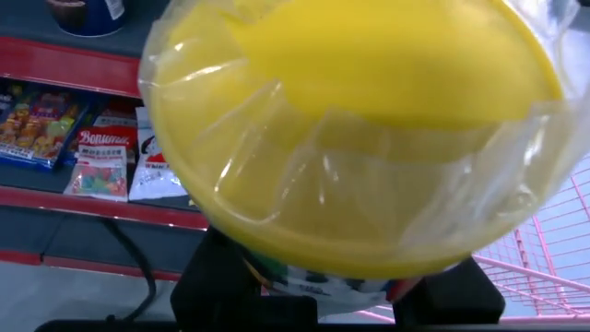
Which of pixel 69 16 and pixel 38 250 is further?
pixel 38 250

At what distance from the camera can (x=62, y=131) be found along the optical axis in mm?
684

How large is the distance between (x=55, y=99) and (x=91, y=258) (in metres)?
0.505

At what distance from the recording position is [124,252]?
96.7cm

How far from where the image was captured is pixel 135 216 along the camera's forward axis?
2.187 feet

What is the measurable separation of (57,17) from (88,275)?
971mm

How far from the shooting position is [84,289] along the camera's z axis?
0.977 m

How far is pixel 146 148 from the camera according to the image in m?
0.678

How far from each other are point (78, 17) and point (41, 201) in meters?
0.540

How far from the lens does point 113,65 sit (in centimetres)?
31.0

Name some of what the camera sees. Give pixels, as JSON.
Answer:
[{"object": "tall chip can", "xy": [350, 120]}]

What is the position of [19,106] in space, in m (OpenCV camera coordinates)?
(-0.626, -0.140, 0.697)

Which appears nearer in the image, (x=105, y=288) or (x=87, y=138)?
(x=87, y=138)

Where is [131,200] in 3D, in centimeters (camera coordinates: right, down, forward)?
(-34.9, 7.2, 65.4)

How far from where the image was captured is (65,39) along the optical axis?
0.988ft

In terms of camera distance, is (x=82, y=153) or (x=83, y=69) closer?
(x=83, y=69)

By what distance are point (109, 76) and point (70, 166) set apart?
0.477 meters

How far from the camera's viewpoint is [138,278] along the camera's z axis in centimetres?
101.5
